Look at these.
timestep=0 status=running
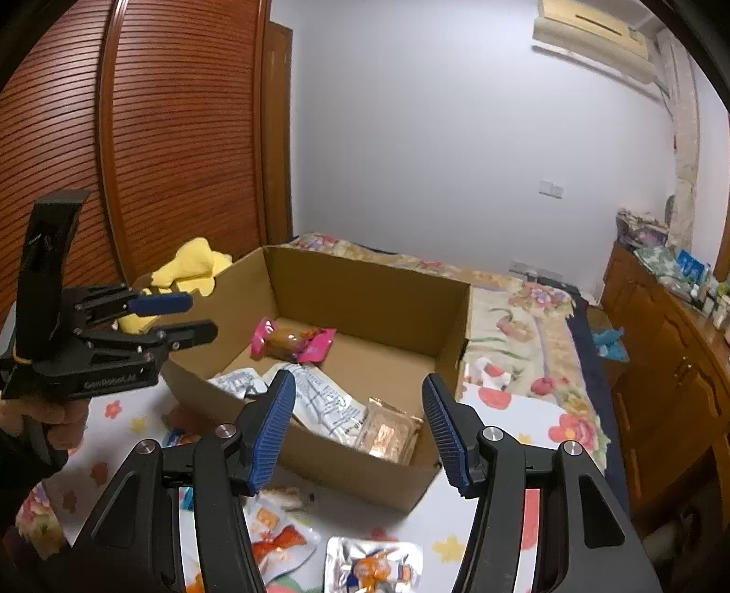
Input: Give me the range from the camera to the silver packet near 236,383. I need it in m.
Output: around 0.292 metres
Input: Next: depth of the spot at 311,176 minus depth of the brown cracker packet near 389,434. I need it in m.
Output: around 1.746 metres
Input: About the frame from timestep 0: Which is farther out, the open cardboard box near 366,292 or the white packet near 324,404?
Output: the open cardboard box
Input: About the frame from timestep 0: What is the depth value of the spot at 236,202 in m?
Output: around 1.007 metres
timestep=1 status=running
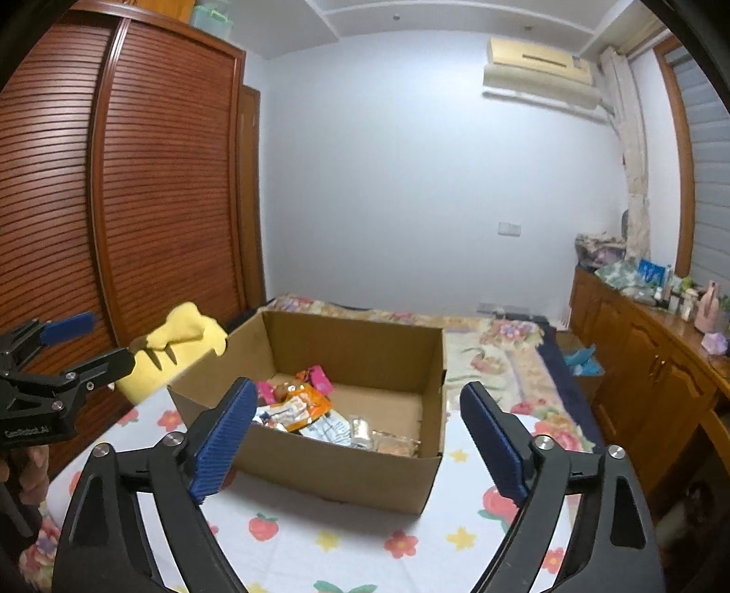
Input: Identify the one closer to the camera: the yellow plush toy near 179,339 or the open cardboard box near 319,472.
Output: the open cardboard box
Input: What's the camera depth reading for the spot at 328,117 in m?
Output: around 1.724 metres
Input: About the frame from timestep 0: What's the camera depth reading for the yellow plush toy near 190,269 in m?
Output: around 0.632 metres
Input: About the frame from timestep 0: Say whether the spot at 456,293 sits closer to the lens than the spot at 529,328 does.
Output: yes
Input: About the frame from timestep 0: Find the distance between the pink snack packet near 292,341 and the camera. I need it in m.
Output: around 0.351 metres
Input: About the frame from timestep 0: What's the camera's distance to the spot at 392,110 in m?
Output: around 1.543 metres
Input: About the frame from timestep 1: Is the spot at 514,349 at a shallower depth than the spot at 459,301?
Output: yes
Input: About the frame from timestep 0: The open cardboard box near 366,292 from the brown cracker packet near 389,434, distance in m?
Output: around 0.177 metres
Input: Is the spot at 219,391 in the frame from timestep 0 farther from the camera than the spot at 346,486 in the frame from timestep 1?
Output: no
